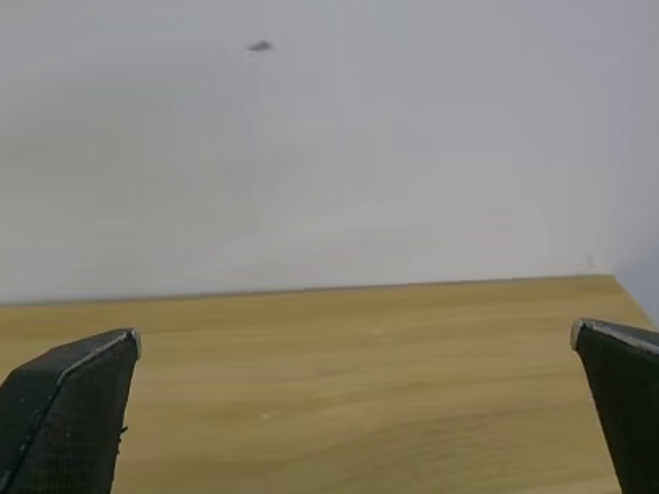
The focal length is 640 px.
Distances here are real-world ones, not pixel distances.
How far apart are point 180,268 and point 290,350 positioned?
0.05 metres

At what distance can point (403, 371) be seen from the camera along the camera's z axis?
233 millimetres

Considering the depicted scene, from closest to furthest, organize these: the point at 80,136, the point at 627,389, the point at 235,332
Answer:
the point at 627,389 < the point at 80,136 < the point at 235,332

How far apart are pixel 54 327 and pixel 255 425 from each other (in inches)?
2.99

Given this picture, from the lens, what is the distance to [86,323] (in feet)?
0.71

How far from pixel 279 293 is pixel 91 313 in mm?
71

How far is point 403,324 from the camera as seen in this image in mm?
251

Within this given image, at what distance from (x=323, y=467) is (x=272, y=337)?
0.173 feet

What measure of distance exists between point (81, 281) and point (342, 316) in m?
0.10

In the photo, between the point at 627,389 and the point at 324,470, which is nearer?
the point at 627,389

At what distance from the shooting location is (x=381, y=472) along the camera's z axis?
19.9cm

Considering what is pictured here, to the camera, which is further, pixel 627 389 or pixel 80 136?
pixel 80 136

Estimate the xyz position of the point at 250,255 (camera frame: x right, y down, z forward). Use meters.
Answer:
(-0.030, 0.003, 0.242)

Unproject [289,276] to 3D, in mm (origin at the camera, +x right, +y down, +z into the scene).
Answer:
(-16, 12, 254)

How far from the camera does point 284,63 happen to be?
193 mm

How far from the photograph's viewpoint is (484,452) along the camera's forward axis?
0.21 metres

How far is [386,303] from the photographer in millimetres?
256

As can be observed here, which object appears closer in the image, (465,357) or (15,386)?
(15,386)

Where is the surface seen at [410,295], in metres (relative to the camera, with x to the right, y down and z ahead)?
(0.033, 0.020, 0.264)

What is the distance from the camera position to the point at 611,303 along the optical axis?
0.29 m

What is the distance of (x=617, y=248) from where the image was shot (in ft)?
0.99

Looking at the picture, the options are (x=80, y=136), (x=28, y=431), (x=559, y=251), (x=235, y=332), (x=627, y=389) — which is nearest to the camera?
(x=28, y=431)

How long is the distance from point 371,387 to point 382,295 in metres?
0.05
